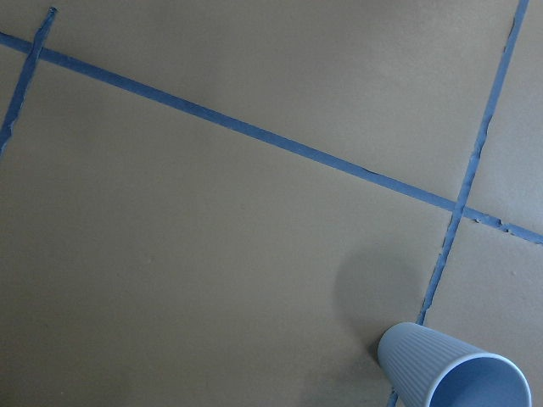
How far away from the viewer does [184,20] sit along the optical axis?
33.5 cm

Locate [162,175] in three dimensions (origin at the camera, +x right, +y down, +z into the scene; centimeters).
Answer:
(-9.3, -2.5, 33.6)

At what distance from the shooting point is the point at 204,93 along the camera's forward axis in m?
0.339

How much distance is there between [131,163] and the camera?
1.089 feet

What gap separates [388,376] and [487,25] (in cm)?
34.3

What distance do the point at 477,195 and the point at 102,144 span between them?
0.348 metres

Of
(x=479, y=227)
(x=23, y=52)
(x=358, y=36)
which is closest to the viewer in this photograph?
(x=23, y=52)

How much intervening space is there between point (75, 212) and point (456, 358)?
31.4cm

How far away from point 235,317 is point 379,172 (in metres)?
0.187

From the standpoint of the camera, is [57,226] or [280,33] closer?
[57,226]

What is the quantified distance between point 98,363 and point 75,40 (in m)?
0.270

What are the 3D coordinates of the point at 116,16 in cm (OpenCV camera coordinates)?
(-12.8, -15.7, 32.6)

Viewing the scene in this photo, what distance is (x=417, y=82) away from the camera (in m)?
0.370

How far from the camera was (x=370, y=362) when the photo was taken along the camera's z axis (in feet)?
1.222

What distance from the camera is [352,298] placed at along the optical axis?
1.205 ft

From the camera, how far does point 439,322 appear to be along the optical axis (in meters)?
0.383

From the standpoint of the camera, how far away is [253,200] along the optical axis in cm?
34.9

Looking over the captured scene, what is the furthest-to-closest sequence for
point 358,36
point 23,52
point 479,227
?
point 479,227 → point 358,36 → point 23,52

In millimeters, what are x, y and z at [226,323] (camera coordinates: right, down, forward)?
(-40, 104, 349)

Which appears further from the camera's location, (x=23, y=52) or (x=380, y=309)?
(x=380, y=309)

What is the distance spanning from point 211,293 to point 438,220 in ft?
0.734

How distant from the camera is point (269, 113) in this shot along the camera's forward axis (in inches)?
13.73

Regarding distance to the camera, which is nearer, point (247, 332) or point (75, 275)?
point (75, 275)
